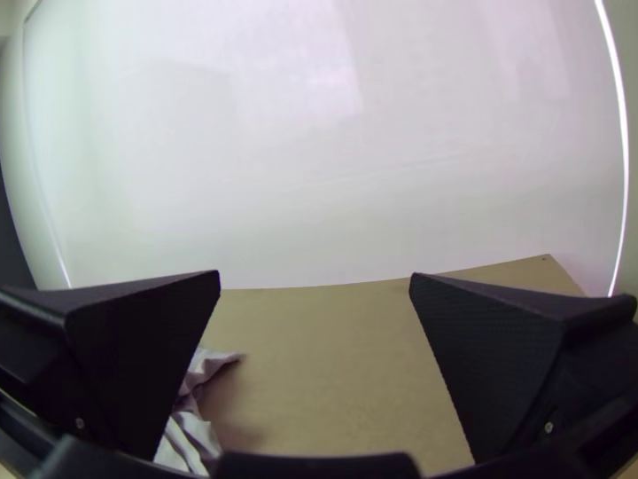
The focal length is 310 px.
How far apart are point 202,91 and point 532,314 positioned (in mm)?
664

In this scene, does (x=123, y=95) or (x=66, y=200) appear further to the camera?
(x=66, y=200)

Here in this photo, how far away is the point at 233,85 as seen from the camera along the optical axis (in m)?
0.534

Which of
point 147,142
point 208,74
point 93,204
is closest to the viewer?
point 208,74

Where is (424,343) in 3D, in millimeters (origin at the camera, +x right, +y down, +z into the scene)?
(143, 147, 387)

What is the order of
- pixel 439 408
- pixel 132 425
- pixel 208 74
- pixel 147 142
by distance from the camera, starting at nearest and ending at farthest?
pixel 132 425 → pixel 439 408 → pixel 208 74 → pixel 147 142

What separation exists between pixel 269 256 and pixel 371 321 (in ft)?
0.912

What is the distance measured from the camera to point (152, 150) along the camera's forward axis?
2.076 ft

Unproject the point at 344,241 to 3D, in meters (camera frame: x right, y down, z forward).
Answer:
(0.049, 0.005, 0.597)

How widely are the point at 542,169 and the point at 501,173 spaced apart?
0.096m

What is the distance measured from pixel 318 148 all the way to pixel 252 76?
197 mm

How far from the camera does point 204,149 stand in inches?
23.57

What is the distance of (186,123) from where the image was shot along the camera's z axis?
587 millimetres

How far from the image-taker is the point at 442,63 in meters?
0.438

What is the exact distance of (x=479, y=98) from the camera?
0.446 metres

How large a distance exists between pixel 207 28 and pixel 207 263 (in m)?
0.541

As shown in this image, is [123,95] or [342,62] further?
[123,95]

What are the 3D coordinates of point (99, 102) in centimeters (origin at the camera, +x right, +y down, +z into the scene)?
(-62.1, -36.4, 62.7)

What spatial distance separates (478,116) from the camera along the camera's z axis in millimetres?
458

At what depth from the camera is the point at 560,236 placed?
487mm

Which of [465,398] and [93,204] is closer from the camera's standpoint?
[465,398]

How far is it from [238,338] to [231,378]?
0.102 meters

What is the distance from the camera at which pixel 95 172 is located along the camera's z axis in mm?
712
